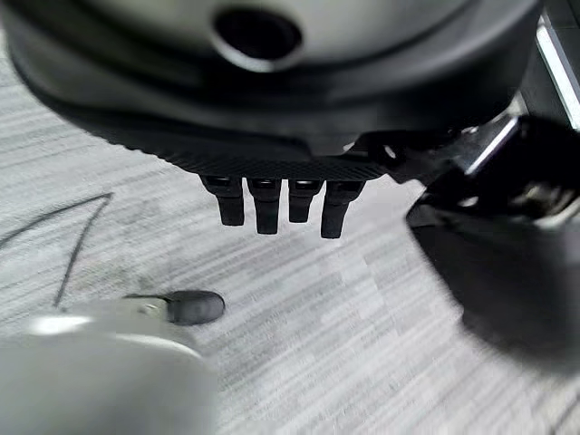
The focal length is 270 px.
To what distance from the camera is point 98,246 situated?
21.61 inches

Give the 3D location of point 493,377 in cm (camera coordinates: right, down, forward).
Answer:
(56.3, 44.3, 81.4)

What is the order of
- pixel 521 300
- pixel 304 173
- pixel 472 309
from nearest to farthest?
pixel 304 173, pixel 521 300, pixel 472 309

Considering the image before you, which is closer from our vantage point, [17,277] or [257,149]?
[257,149]

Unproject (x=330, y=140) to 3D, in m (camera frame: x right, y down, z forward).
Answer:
(0.006, -0.020, 0.063)

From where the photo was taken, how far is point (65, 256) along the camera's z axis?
533 millimetres

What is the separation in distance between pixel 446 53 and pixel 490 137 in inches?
1.51

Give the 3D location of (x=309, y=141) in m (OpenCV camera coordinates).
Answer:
(0.001, -0.020, 0.063)

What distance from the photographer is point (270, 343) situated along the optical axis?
614mm

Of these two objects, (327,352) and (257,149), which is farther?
(327,352)

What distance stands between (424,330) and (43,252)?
2.928 ft

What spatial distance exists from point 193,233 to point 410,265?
576 millimetres

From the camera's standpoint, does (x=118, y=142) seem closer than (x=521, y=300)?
Yes

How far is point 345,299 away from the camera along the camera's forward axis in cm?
69.2

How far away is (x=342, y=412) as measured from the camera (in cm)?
64.5

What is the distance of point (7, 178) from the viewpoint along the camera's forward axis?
52.2 centimetres

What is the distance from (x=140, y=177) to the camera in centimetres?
59.0

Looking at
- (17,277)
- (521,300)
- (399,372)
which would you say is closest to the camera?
(521,300)

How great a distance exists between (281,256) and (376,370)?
0.374 meters

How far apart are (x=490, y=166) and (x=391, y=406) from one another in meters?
0.783

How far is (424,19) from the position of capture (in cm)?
4.6

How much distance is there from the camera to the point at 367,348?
692 mm

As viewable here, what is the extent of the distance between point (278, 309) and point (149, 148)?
0.600 metres
